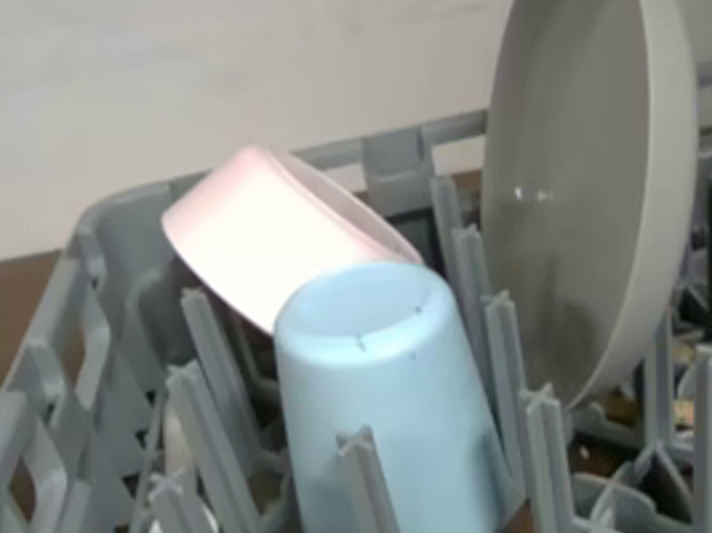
(1) Roughly how far is the spot at <428, 150> from the spot at <1, 94> in the actual scene?
[A] 33 cm
[B] 71 cm
Solution: A
(2) If I drew a straight line from the spot at <513, 489> to the spot at <169, 321>, how long would it be?
[A] 12 cm
[B] 21 cm
Solution: B
(3) Of the two, the spot at <225, 155> and the spot at <513, 489>, which one is farther back?
[A] the spot at <513, 489>
[B] the spot at <225, 155>
Solution: B
